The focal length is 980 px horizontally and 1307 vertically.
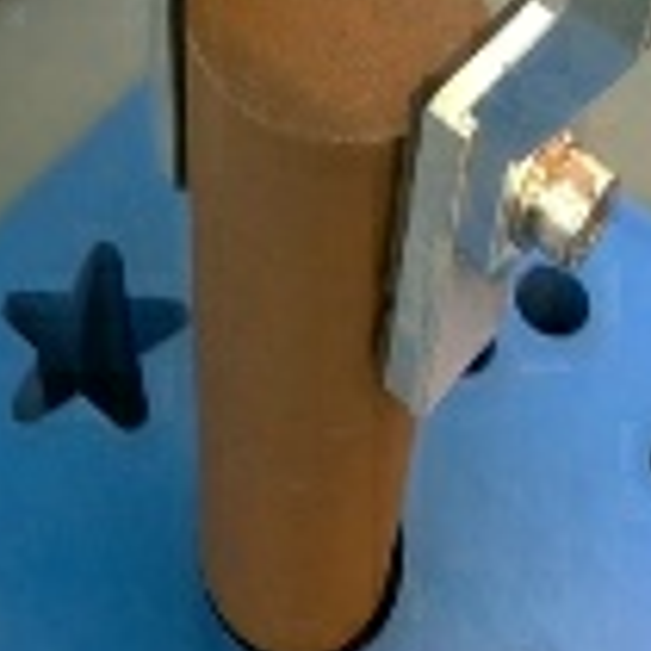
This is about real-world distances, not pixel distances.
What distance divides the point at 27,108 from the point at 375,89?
0.25 m

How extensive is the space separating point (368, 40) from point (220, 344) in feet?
0.14

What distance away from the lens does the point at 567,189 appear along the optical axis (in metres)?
0.12

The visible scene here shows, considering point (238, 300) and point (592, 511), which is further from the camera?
point (592, 511)

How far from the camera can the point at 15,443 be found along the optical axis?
21.1cm

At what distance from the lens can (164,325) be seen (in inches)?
9.38

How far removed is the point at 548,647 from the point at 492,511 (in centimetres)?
2.6

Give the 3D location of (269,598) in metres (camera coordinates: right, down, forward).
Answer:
(-0.010, 0.038, 0.178)

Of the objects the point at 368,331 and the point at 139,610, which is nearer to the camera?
the point at 368,331

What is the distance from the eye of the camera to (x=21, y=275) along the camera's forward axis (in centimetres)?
23.6

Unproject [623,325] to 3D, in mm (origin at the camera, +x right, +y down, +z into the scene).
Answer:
(71, 0, 239)

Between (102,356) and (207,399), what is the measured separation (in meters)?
0.10

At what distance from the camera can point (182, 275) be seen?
0.24 meters

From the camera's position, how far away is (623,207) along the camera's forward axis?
259 millimetres

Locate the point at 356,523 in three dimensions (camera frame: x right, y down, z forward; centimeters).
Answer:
(0.5, 2.6, 16.8)

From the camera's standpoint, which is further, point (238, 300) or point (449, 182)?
point (238, 300)

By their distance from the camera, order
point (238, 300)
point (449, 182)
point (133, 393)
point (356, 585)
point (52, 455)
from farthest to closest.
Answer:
point (133, 393) > point (52, 455) > point (356, 585) > point (238, 300) > point (449, 182)

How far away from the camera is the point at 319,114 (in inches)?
4.81

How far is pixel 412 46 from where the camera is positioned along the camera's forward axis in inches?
5.11

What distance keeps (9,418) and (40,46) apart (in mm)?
178

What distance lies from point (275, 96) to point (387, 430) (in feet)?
0.17

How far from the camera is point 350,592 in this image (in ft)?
0.59

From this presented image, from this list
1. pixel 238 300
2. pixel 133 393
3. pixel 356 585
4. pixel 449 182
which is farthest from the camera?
pixel 133 393
